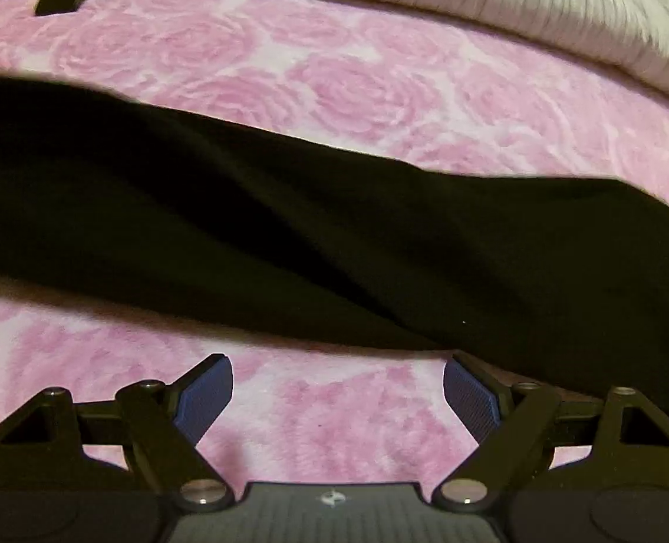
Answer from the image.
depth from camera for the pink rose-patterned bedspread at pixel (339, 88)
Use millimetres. Along the camera's viewing axis, the pink rose-patterned bedspread at pixel (339, 88) is 356 millimetres out.
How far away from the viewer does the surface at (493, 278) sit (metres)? The surface at (493, 278) has a depth from the camera of 0.254 metres.
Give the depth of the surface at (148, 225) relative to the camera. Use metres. The estimated depth of the surface at (148, 225) from the camera is 0.252 metres.
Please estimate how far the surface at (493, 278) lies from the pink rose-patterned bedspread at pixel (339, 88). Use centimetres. Between the surface at (493, 278) and the pink rose-patterned bedspread at pixel (339, 88), the distance is 21.2 centimetres.
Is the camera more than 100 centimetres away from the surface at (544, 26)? Nope
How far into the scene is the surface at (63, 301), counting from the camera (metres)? The surface at (63, 301) has a depth from the camera of 0.234 metres.
